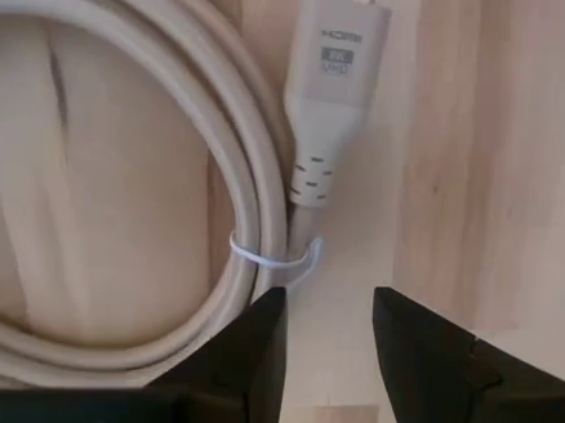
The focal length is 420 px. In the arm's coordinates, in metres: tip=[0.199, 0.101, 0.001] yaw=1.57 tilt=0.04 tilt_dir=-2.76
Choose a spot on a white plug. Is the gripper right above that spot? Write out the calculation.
White plug: pixel (341, 25)
Where the gripper would land: (329, 278)
Offset right in the picture ~ 0.000 m
Offset up in the picture ~ 0.069 m
Picture right, in the arm's axes = (cos(yaw), sin(yaw)) = (cos(1.57), sin(1.57)) = (0.001, 1.000)
Picture up, in the arm's axes = (-sin(yaw), cos(yaw)) = (-1.000, 0.001)
Move = offset right * picture right + offset up * picture up = 0.000 * (0.001, 1.000) + 0.069 * (-1.000, 0.001) = (-0.069, 0.000) m
Target = tip + move = (0.199, 0.101) + (-0.069, 0.000) = (0.130, 0.101) m
Distance to move = sqrt((-0.069)**2 + 0.000**2) = 0.069 m
Lined up (within 0.02 m)? 0.069 >= 0.02, so no
